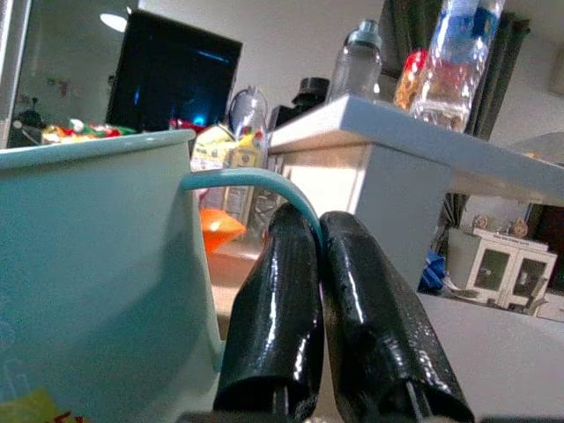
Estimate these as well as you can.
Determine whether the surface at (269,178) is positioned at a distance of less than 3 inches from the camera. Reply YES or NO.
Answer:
NO.
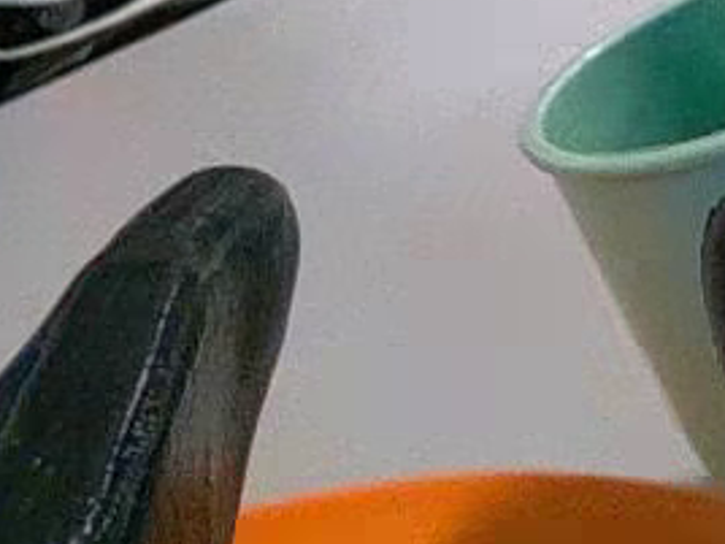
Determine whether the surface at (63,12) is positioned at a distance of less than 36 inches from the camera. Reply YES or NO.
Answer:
YES.
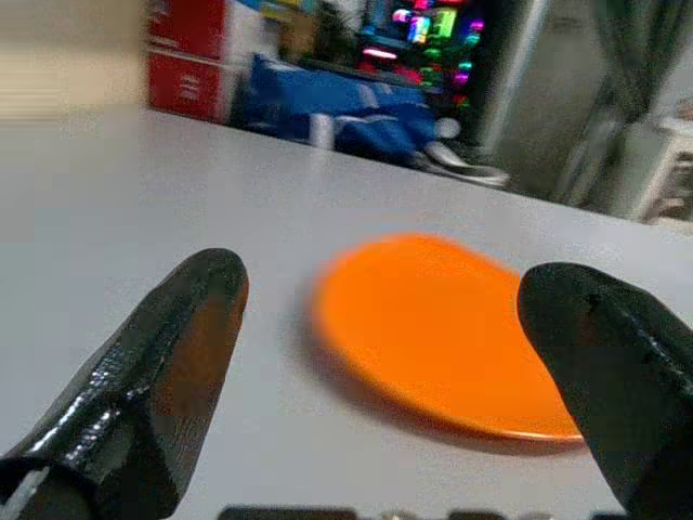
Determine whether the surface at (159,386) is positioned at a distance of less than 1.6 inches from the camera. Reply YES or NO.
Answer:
NO.
